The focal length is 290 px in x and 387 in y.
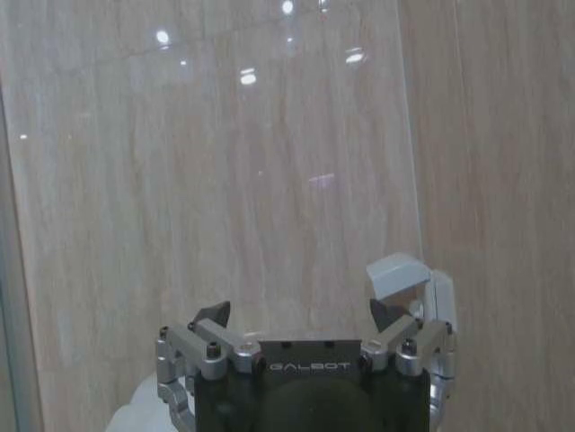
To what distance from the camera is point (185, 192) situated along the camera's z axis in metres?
0.658

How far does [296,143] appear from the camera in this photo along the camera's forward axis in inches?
24.81

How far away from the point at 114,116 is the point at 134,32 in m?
0.156

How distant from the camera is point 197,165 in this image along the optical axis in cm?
65.6

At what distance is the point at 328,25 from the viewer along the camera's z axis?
2.056 feet

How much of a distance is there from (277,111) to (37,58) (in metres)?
0.624

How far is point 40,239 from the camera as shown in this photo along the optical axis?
0.697 m

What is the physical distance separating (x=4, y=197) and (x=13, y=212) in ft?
0.135

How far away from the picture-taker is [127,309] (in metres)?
0.668

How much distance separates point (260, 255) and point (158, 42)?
1.451 feet

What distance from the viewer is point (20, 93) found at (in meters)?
0.728

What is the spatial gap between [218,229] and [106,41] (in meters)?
0.444

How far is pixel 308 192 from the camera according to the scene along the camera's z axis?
24.79 inches

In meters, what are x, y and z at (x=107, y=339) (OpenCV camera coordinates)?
(-0.429, 0.210, 0.674)

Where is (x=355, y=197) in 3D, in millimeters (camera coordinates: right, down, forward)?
(134, -35, 615)

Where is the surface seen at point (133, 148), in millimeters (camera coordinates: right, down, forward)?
(-369, -123, 677)

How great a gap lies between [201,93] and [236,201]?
20.2 centimetres

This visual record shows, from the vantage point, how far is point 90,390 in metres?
0.680
